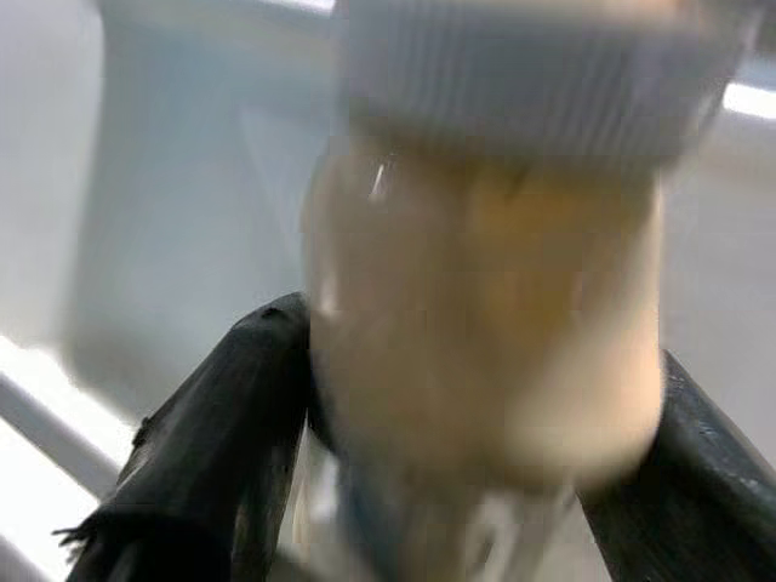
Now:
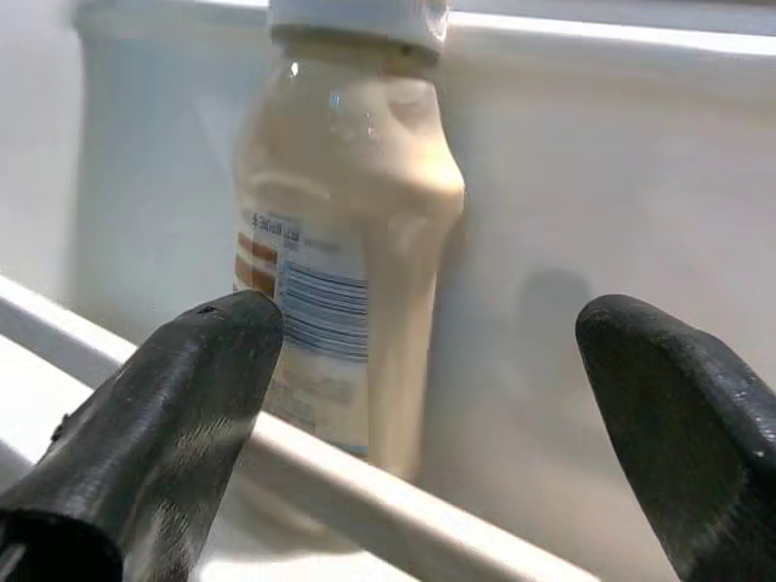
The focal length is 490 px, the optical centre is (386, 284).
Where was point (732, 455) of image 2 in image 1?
on the gripper
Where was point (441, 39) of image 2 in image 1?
moved
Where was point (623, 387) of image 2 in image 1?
on the gripper
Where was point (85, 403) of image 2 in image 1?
on the gripper
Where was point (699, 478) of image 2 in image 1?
on the gripper
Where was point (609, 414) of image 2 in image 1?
on the gripper
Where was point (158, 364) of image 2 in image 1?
on the gripper
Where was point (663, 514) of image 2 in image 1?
on the gripper
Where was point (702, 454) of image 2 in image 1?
on the gripper
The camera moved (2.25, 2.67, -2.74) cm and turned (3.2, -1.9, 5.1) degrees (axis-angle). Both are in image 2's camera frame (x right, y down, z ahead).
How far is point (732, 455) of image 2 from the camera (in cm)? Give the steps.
Match in image 1: it moves with the camera, so can't triangulate
Depth: about 5.9 cm
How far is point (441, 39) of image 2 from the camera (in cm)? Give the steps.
Match in image 1: it moved, so can't triangulate
Depth: about 10.3 cm
